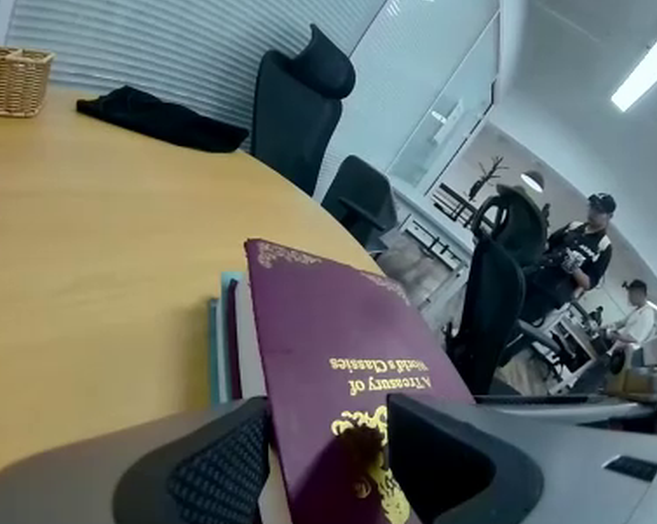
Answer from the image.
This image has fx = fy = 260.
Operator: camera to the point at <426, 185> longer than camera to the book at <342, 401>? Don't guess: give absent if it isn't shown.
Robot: Yes.
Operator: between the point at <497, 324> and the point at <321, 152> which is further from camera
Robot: point at <321, 152>
